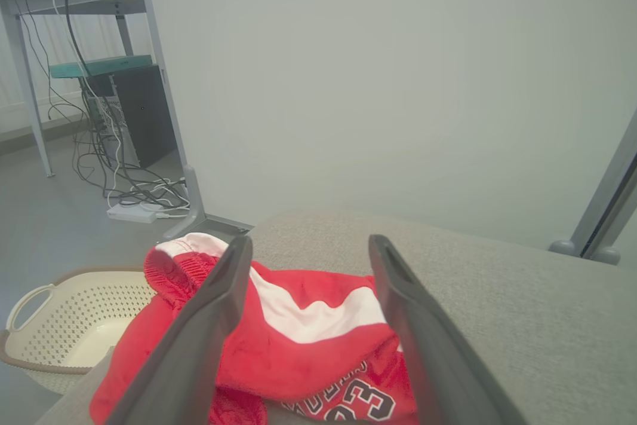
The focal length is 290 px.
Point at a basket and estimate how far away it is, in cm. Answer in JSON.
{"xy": [58, 318], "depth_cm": 59.9}
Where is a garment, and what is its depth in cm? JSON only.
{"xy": [302, 341], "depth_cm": 20.3}
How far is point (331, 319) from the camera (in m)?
0.22
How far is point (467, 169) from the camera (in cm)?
56.5
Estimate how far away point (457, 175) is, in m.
0.58
